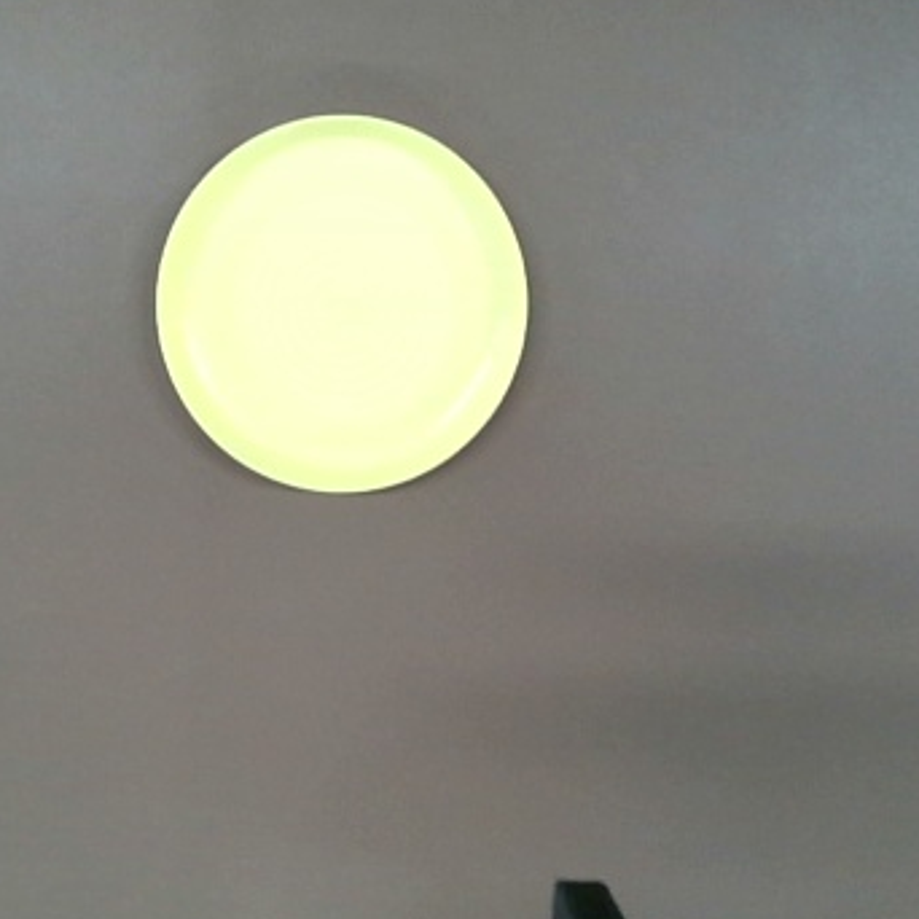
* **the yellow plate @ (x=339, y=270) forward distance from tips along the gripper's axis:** 38 cm
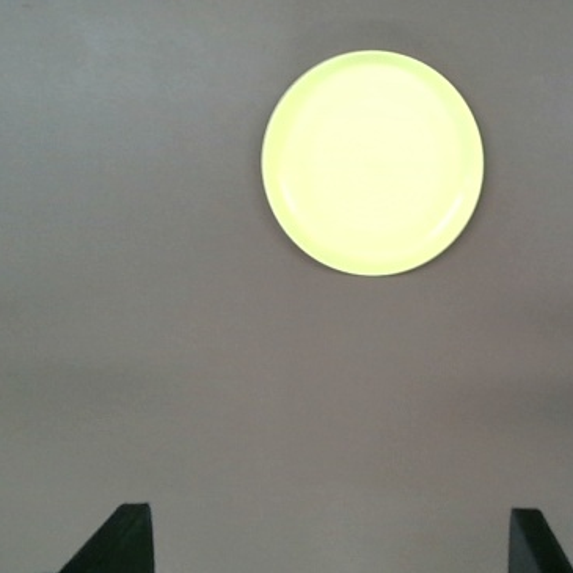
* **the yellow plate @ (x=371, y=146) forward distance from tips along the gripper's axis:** 37 cm
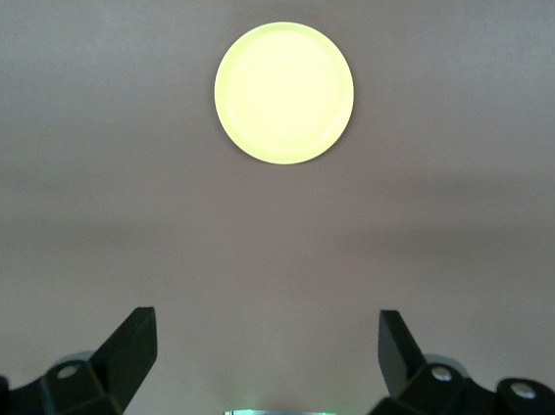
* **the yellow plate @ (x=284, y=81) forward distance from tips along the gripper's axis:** 37 cm
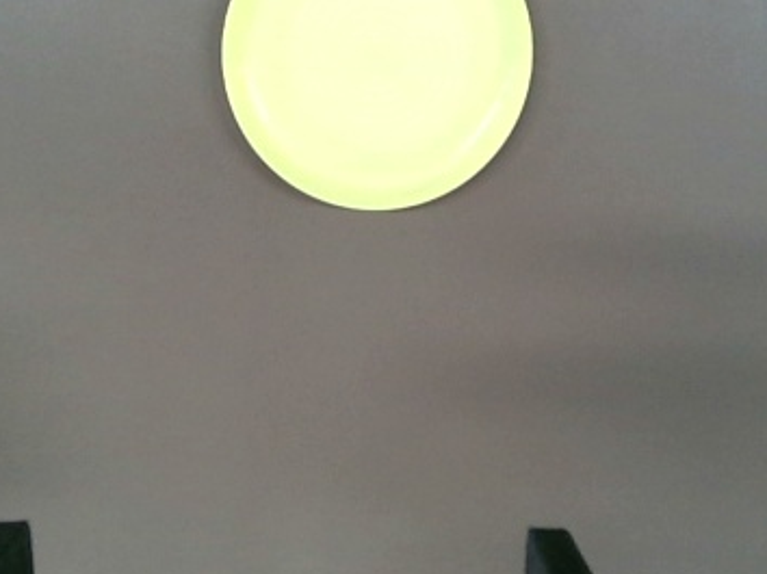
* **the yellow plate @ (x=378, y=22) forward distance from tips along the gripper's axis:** 36 cm
